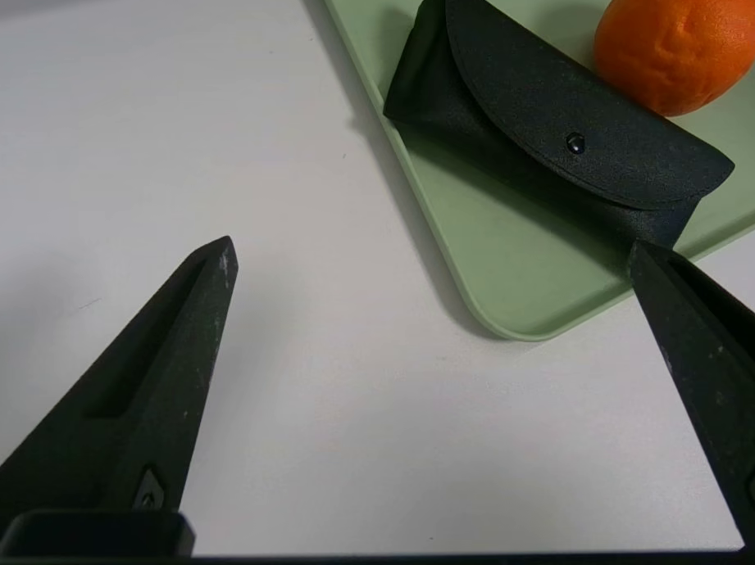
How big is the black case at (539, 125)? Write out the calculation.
True span ~ 15.9 cm
Edges: (407, 40), (687, 221)
Span in pixels = sqrt((687 - 407)**2 + (221 - 40)**2) = 333 px
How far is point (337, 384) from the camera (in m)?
0.229
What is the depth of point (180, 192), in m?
0.228
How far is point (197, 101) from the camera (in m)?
0.238
